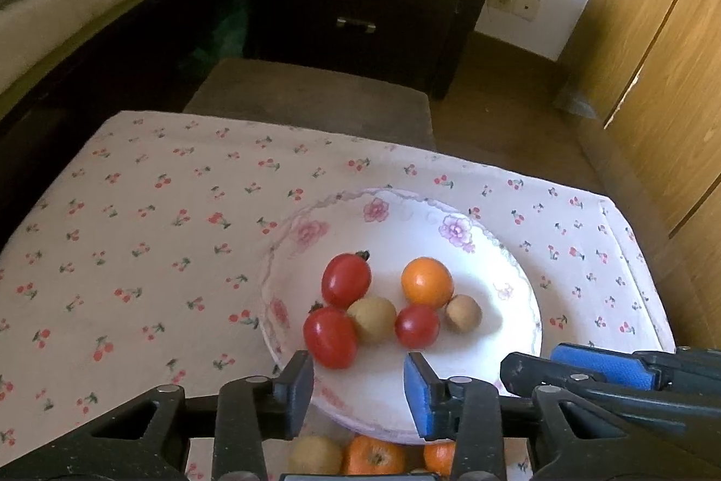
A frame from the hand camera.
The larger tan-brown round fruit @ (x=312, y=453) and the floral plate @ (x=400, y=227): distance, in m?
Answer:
0.178 meters
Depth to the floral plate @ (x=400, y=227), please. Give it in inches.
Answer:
12.0 inches
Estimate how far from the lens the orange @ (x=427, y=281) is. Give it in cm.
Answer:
25.8 centimeters
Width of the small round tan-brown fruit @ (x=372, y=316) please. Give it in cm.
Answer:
2.7 centimeters
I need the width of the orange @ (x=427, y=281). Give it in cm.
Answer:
3.5 centimeters
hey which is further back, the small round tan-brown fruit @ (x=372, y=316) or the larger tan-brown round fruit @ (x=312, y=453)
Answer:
the small round tan-brown fruit
